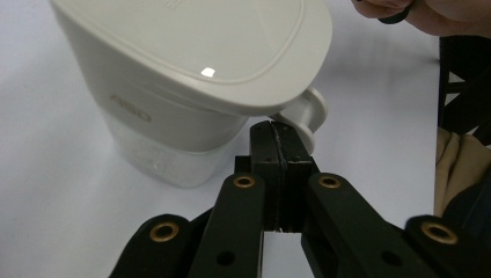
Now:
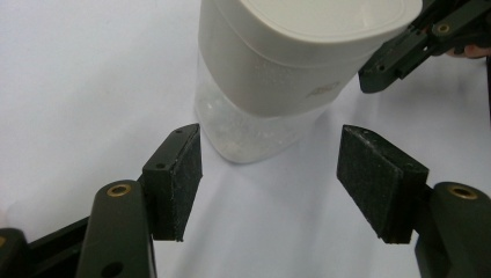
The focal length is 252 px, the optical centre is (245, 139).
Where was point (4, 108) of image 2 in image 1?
out of view
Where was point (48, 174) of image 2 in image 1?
out of view
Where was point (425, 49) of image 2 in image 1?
moved
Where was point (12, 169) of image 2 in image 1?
out of view
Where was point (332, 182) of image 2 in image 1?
hidden
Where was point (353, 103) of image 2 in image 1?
hidden
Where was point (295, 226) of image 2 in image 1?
hidden
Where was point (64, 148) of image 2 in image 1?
out of view
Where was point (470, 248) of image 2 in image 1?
on the gripper
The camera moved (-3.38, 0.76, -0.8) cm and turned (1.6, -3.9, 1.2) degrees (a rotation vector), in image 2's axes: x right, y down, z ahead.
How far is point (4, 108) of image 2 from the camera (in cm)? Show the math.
In image 1: out of view, so can't triangulate
Estimated depth ≈ 16.3 cm
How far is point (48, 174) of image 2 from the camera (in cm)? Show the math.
In image 1: out of view, so can't triangulate
Estimated depth ≈ 15.1 cm
